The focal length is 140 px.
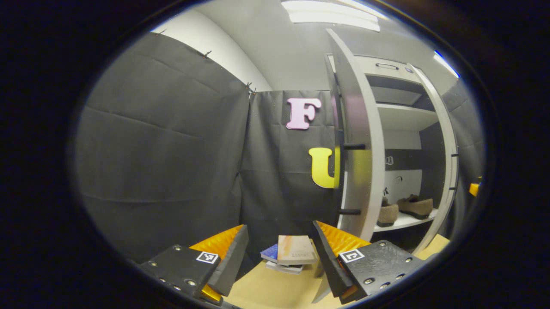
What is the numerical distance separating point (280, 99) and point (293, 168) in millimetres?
262

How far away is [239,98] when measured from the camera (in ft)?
1.36

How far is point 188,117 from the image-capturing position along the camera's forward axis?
0.27m

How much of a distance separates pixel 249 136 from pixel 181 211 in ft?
1.06

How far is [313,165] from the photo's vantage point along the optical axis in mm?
383

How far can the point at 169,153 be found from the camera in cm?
23.6

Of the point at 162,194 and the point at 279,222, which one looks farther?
the point at 279,222

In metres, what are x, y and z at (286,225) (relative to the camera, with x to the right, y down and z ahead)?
(0.038, 0.249, 0.391)

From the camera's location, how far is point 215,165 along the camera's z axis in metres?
0.35

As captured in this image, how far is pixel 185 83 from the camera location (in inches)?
9.41

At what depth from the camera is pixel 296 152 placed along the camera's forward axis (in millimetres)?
401

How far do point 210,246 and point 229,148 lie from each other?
0.34 m

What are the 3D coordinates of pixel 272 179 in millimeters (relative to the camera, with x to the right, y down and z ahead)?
(-6, 75, 407)

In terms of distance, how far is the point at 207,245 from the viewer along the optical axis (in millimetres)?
79

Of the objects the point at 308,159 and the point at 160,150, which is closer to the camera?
the point at 160,150

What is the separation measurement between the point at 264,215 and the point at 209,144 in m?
0.30

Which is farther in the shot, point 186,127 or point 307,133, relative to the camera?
point 307,133

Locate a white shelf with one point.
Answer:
(406, 221)
